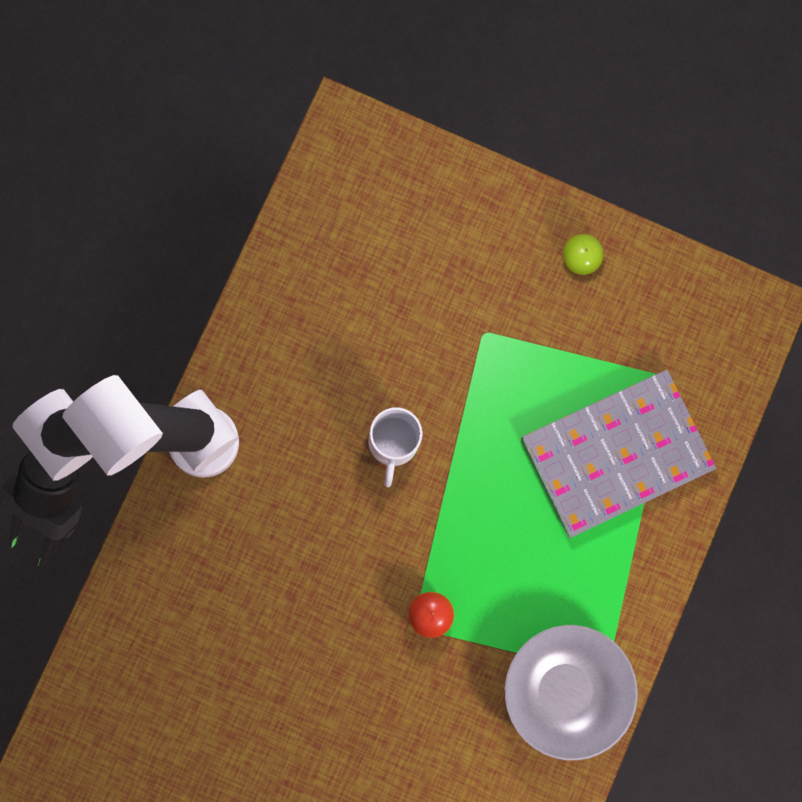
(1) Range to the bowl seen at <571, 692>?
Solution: About 8.1 ft
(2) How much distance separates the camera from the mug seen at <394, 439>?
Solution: About 8.3 ft
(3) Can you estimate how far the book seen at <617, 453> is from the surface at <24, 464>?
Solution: About 2.8 ft
